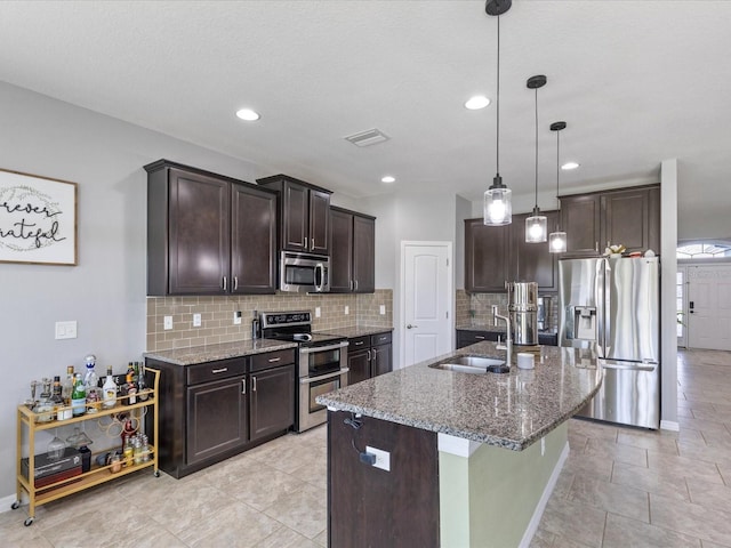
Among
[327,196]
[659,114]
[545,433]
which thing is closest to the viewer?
[545,433]

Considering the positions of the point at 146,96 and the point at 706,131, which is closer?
the point at 146,96

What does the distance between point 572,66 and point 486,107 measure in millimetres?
630

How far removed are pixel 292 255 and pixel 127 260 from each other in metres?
1.47

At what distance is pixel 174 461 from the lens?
2.88 m

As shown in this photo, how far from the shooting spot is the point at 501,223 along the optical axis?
2.16m

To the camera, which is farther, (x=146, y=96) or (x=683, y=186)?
(x=683, y=186)

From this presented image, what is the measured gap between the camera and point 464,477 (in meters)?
1.45

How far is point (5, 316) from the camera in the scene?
2447 millimetres

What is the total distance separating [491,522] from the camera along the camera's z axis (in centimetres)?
166

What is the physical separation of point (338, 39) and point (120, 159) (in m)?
2.06

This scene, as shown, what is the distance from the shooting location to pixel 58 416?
243 centimetres

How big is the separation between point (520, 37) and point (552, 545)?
2744mm

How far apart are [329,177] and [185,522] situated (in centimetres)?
358

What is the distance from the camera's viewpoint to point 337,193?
527 cm

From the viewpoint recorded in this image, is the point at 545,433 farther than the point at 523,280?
No

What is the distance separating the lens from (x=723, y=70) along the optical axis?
225 centimetres

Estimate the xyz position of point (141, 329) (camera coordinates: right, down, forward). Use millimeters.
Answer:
(-1810, 447, 3111)

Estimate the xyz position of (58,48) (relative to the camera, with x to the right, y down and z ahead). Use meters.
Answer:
(-1.67, -1.23, 2.10)

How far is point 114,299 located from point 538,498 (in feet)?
10.8

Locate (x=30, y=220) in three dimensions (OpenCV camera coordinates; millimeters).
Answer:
(-2201, -349, 2533)

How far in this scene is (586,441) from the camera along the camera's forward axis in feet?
11.9

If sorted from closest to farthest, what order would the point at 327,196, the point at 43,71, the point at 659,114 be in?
the point at 43,71
the point at 659,114
the point at 327,196
